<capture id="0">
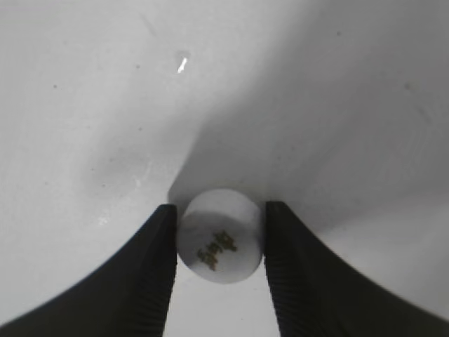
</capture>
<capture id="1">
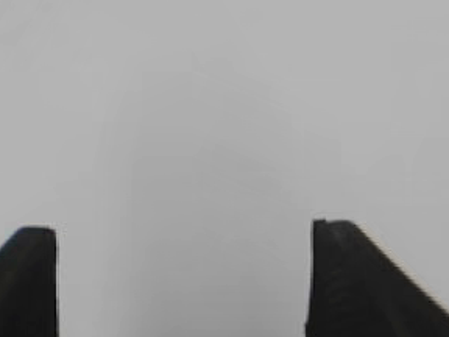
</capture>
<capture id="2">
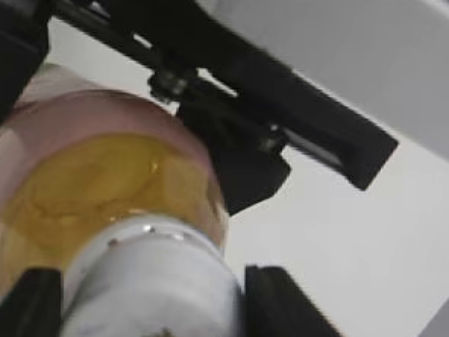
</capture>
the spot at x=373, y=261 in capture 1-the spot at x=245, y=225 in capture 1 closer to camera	the spot at x=373, y=261 in capture 1
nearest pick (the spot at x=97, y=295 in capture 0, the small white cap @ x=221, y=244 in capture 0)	the spot at x=97, y=295 in capture 0
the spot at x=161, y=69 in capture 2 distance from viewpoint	16.6 centimeters
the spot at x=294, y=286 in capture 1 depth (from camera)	38.3 centimeters
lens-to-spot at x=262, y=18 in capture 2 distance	11.2 centimeters
